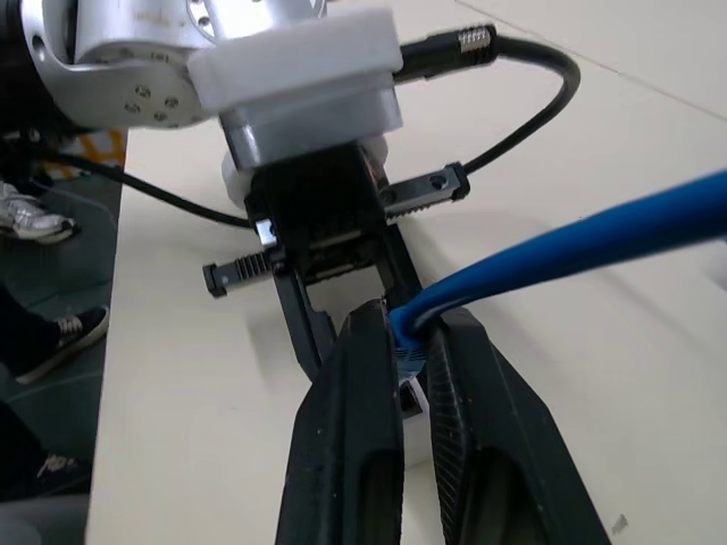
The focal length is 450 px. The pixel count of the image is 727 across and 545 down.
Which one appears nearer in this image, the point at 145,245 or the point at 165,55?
the point at 165,55

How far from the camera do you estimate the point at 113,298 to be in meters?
0.23

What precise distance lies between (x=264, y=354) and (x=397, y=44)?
0.466 feet

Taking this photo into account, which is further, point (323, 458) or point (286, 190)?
point (286, 190)

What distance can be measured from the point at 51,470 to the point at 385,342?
105.4cm

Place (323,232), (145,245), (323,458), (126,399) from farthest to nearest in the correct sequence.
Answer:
(145,245), (126,399), (323,232), (323,458)

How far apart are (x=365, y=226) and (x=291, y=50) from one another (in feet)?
0.20

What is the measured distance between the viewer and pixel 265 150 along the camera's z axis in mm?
100

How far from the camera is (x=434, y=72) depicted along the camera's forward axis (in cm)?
12.0

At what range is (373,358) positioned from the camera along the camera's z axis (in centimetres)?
7.2

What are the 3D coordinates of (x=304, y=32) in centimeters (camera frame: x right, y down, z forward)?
(-1.1, -5.1, 9.2)

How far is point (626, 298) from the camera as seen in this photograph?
0.645 ft

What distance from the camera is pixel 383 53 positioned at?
0.10 meters

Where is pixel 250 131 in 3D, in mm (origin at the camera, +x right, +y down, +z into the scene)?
(-24, -32, 98)

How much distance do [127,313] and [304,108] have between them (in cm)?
17.7

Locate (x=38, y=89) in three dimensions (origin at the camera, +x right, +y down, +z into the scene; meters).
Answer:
(-0.116, -0.069, 0.159)

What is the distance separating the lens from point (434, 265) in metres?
0.22

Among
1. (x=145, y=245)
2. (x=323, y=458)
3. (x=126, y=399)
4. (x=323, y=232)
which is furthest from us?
(x=145, y=245)

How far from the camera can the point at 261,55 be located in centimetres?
9.2

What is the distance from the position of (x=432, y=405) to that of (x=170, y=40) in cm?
13.7

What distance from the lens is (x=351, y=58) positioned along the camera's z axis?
94mm

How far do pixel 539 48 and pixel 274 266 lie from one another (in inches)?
4.10

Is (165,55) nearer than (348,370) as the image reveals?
No
